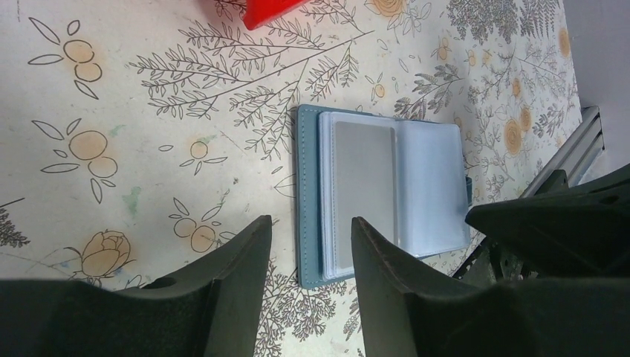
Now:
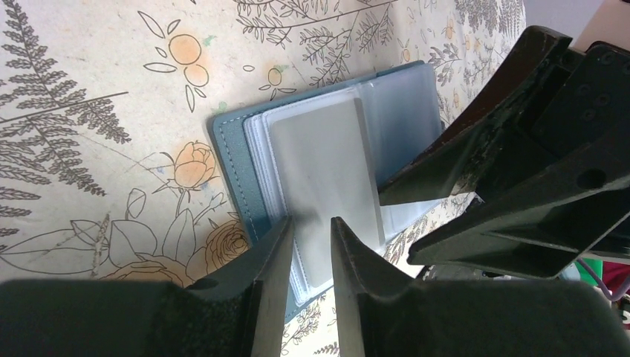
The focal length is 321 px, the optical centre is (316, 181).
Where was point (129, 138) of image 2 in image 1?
[27, 241]
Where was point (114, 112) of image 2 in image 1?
[9, 219]
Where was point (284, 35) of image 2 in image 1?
[208, 105]
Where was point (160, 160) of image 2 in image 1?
[64, 255]
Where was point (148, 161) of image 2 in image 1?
[50, 259]
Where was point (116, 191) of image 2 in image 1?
hidden
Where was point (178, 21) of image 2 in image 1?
[79, 120]
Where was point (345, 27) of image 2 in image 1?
[289, 79]
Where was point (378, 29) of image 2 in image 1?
[337, 72]
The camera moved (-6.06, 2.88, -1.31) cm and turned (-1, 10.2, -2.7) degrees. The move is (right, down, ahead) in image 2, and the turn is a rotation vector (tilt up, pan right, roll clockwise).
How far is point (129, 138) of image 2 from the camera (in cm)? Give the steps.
Same point in image 1: (27, 241)
Lens distortion: small
Corrected for the turn = (27, 241) rotated by (1, -10.2, 2.7) degrees = (-100, 229)
Parallax in x = -100 - 129 = -229 px
Pixels from centre = -100 - 316 = -416 px
Depth = (focal length * move right - pixels from centre * move ahead) / parallax = (321 * (-6.06) - (-416) * (-1.31)) / (-229) = (-1945.26 - 544.96) / (-229) = -2490.22 / (-229) = 10.9 cm
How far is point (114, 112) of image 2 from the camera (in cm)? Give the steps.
Same point in image 1: (9, 219)
Lens distortion: small
Corrected for the turn = (9, 219) rotated by (1, -10.2, 2.7) degrees = (-126, 202)
Parallax in x = -126 - 114 = -240 px
Pixels from centre = -126 - 316 = -442 px
Depth = (focal length * move right - pixels from centre * move ahead) / parallax = (321 * (-6.06) - (-442) * (-1.31)) / (-240) = (-1945.26 - 579.02) / (-240) = -2524.28 / (-240) = 10.5 cm
